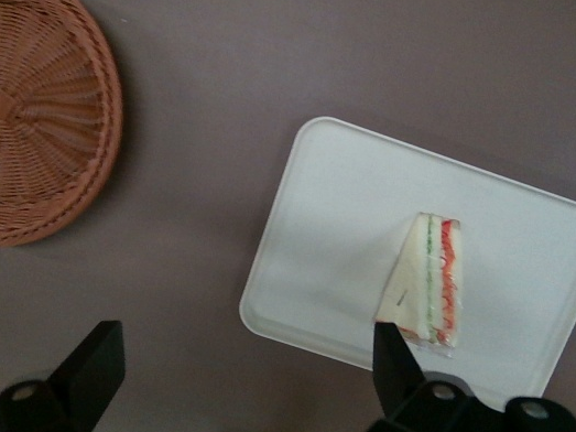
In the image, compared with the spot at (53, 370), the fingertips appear higher.
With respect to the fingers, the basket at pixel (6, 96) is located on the left.
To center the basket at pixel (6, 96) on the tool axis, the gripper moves 28.9 cm to the left and 10.3 cm up.
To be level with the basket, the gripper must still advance 32.2 cm.
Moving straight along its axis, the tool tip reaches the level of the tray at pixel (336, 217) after 32.3 cm.
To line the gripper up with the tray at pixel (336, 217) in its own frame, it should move 7.4 cm to the right and 3.3 cm down.
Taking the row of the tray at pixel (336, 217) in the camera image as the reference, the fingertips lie below it.
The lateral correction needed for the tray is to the right.
